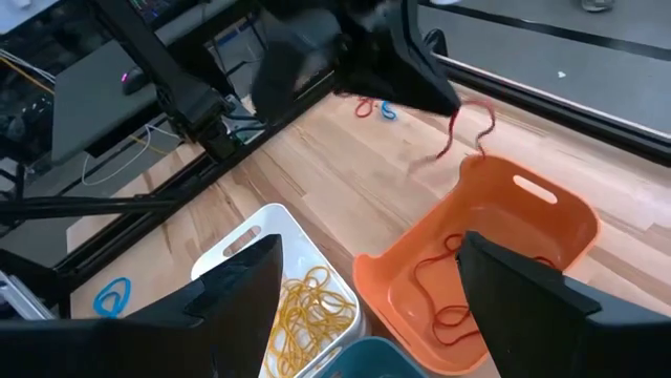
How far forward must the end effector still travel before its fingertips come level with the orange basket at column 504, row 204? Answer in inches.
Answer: around 10.5 inches
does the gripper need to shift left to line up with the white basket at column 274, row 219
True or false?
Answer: true
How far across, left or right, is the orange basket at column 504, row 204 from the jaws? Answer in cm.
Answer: right by 17.6 centimetres
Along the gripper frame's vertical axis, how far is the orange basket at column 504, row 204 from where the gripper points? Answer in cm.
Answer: down by 9.9 centimetres
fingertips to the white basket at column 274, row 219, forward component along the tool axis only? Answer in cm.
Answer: around 29.6 centimetres
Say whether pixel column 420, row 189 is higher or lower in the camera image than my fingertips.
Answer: higher
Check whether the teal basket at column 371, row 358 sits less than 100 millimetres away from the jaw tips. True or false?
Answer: false
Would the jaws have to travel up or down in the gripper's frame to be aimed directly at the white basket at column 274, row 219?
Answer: down
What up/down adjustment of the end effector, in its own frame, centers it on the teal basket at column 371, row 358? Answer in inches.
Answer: down by 7.8 inches
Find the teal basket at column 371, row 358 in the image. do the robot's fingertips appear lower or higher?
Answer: higher
